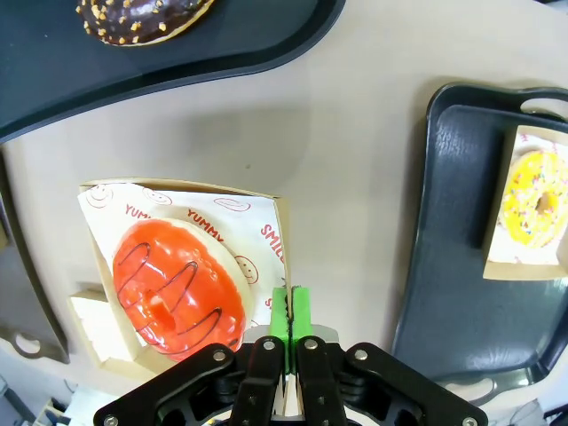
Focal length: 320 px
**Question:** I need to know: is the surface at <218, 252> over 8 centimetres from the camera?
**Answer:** Yes

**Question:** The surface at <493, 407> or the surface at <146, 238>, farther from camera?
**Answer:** The surface at <493, 407>

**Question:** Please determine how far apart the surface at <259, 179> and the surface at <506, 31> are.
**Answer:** About 26.8 centimetres

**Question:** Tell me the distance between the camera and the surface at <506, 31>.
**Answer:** About 20.3 centimetres

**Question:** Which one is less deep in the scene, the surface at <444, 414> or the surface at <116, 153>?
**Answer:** The surface at <444, 414>

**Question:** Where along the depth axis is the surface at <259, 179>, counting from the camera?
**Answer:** About 28.3 centimetres

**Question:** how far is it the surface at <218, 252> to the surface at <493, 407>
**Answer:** About 54.6 centimetres

